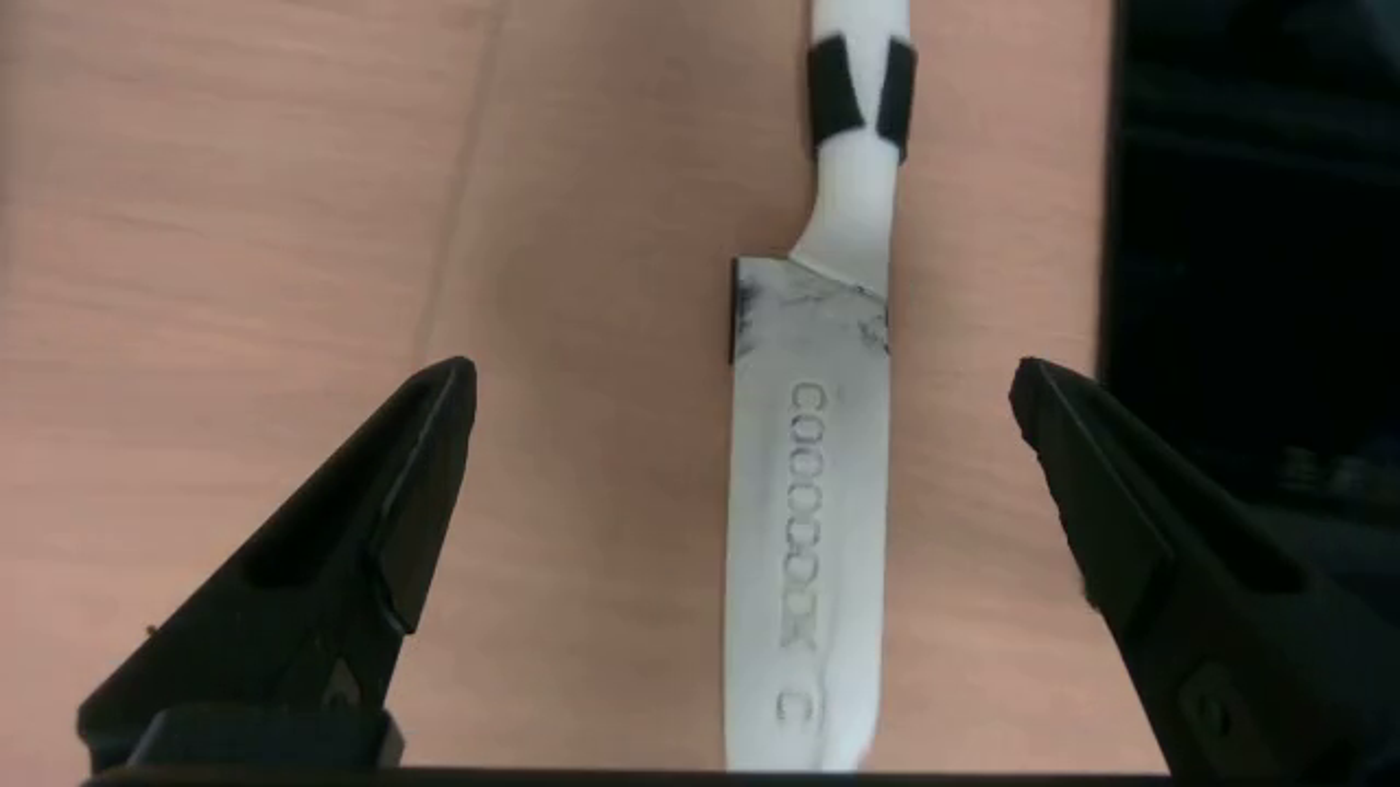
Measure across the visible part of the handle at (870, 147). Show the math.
Real size ≈ 2.8 cm
Opposite edges: (814, 143), (904, 150)
Size in the image = sqrt((904 - 814)^2 + (150 - 143)^2) = 90 px
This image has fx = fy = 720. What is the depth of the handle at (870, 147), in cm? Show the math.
Depth = focal length * real size / size in the image = 720 * 2.8 / 90 = 22.4 cm
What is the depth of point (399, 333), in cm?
22.2
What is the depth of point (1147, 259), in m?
0.23
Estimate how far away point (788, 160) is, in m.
0.24
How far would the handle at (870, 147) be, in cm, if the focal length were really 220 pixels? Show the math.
Depth = focal length * real size / size in the image = 220 * 2.8 / 90 = 6.8 cm
